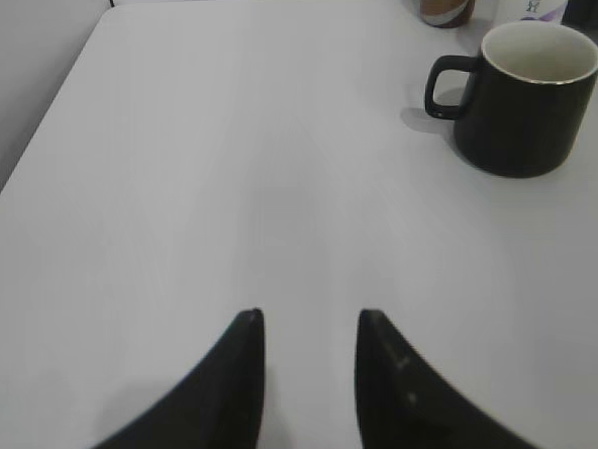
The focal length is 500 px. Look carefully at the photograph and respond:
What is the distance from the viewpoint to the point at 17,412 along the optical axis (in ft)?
0.941

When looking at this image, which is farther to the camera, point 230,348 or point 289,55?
point 289,55

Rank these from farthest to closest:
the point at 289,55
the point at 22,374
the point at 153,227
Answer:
the point at 289,55 → the point at 153,227 → the point at 22,374

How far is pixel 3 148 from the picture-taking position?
475 millimetres

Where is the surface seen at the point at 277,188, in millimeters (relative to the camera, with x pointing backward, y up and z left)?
(-392, 28, 17)

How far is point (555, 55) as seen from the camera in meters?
0.377

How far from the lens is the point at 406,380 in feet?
0.280

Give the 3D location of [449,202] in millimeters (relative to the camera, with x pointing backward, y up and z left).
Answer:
(-372, 16, -112)

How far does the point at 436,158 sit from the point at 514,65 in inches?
3.64

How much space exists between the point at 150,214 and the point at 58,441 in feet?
0.540

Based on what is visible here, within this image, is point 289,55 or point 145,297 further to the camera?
point 289,55

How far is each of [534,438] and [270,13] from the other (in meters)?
0.505

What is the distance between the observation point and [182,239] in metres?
0.363

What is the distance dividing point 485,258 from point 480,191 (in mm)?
64

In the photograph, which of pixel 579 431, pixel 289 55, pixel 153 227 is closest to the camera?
pixel 579 431

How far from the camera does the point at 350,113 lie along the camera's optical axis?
0.450 metres

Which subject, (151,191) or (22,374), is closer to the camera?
(22,374)

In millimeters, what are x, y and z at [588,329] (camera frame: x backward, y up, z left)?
(-300, -62, -172)

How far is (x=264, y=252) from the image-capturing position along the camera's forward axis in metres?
0.351

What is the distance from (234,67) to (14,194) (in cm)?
24.0

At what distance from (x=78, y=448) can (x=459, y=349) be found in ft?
0.719

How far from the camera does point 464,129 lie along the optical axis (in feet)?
1.296

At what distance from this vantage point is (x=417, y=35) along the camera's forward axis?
1.747 feet
